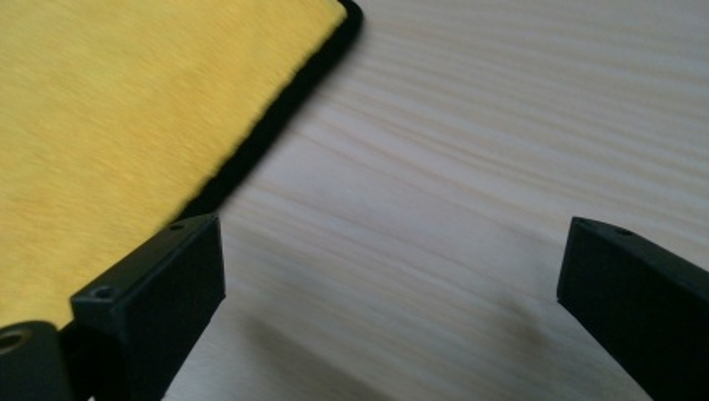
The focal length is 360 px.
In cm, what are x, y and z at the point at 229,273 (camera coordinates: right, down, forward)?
(-3.9, 2.3, 11.4)

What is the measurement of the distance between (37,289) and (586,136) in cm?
19.6

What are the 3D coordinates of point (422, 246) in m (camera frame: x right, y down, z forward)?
(0.022, 0.015, 0.117)

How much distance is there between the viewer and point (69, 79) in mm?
156

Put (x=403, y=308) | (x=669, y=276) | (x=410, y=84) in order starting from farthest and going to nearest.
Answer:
1. (x=410, y=84)
2. (x=403, y=308)
3. (x=669, y=276)

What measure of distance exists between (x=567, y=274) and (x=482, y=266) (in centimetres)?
3.0

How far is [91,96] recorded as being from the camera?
0.495ft

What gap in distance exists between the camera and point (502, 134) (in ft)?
0.455

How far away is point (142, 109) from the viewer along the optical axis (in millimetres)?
147

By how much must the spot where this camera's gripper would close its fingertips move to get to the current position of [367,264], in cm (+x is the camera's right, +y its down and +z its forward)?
(-0.5, 1.2, 0.2)

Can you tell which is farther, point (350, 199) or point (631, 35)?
point (631, 35)

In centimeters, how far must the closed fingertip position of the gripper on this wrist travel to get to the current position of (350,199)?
1.9

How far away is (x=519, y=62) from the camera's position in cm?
15.8

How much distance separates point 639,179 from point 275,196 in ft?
0.425

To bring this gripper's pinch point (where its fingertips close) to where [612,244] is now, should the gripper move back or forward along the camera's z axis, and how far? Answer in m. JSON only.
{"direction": "back", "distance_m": 0.039}

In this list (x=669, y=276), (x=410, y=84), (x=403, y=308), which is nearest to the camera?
(x=669, y=276)

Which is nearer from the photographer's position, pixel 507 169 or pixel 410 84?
pixel 507 169

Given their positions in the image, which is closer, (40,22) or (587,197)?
(587,197)

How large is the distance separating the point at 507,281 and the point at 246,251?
8.3cm

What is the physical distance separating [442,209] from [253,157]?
0.071m

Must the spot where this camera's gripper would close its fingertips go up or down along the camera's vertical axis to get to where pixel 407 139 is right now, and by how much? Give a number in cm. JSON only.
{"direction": "up", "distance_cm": 3.2}

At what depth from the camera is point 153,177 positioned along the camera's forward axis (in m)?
0.131

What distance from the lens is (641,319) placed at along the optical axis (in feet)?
0.225

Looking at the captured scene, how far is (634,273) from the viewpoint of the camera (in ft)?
0.226

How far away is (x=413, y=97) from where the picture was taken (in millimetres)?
149

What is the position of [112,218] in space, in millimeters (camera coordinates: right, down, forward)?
(-82, 6, 123)

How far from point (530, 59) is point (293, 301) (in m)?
0.143
